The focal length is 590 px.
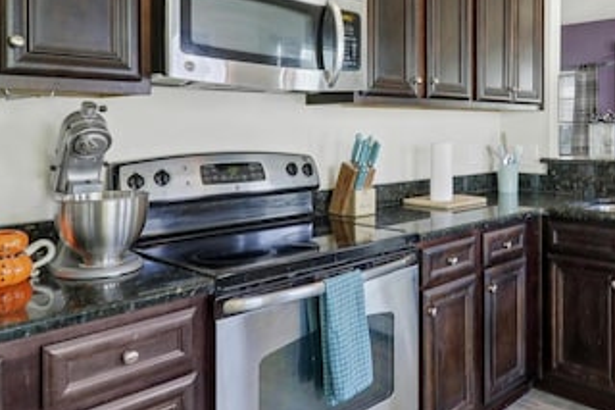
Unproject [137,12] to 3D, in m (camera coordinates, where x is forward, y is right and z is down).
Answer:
(1.67, -0.45, -0.53)

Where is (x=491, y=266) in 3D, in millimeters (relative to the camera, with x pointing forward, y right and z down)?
(2405, 765, 258)

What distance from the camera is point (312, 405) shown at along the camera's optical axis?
1.83 meters

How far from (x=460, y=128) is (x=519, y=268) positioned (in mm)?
955

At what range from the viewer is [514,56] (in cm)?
284

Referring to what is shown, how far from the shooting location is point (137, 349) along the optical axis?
58.8 inches

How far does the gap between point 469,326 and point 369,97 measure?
3.26 ft

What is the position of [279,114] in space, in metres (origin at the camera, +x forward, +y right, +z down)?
(2.43, -0.10, -0.37)

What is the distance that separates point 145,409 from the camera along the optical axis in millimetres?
1527

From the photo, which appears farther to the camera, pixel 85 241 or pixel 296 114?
pixel 296 114

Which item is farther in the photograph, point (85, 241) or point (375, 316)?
point (375, 316)

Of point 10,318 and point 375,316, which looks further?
point 375,316

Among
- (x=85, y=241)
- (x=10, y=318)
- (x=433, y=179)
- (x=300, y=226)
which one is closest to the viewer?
(x=10, y=318)

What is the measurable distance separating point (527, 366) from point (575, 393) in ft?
0.80

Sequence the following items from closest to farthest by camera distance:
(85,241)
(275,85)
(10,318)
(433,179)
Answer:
(10,318), (85,241), (275,85), (433,179)

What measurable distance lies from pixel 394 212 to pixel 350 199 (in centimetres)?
24

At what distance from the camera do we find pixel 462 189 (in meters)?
3.15

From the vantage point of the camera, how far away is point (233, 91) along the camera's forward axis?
228 centimetres

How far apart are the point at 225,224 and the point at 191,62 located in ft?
2.24

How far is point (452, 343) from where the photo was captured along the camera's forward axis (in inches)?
90.2

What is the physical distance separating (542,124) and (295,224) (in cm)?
169

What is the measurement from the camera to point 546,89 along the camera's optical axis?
3.11 m

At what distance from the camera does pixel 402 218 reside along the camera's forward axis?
2.41 metres
